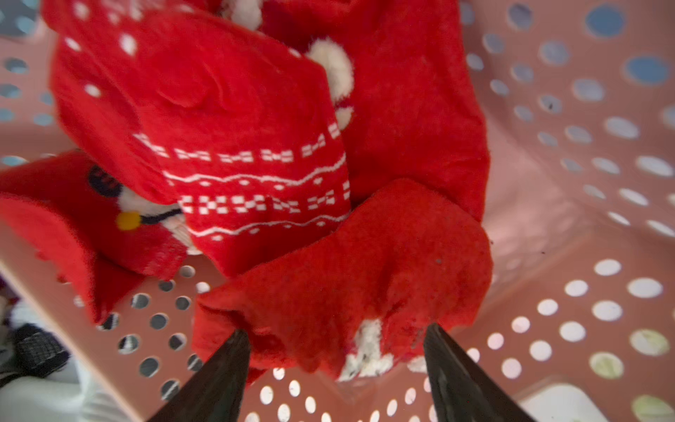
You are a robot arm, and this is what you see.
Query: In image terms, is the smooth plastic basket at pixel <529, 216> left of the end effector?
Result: No
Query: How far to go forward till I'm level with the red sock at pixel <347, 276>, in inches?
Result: About 0.5 in
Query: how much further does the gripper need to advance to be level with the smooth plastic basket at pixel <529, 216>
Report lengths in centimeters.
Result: About 5.1 cm
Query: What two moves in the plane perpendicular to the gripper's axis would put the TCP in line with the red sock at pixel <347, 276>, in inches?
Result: 0.2 in right / 0.8 in up
